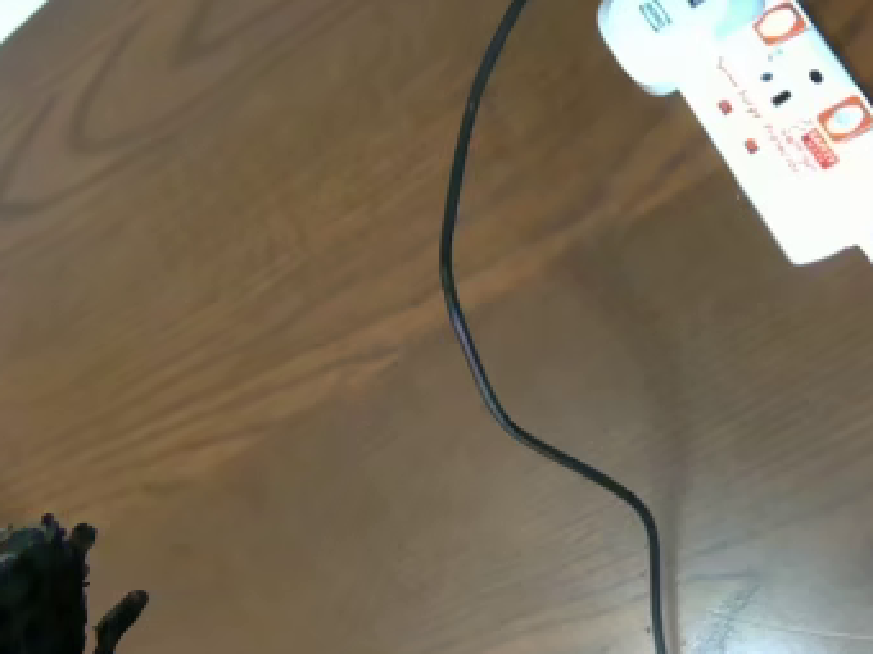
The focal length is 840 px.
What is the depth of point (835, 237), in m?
0.37
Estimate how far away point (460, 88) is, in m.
0.47
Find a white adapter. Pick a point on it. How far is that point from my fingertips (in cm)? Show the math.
Where the fingertips would meet: pixel (470, 573), depth ≈ 9.5 cm
White adapter: pixel (717, 42), depth ≈ 36.9 cm
Forward = object depth - fingertip depth = 36.9 - 9.5 = 27.4 cm
Right of the fingertips ≈ 10.9 cm
Down from the fingertips ≈ -13.5 cm
Distance = sqrt(forward^2 + right^2 + down^2) = sqrt(27.4^2 + 10.9^2 + (-13.5)^2) = 32.4 cm
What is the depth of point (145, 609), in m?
0.53
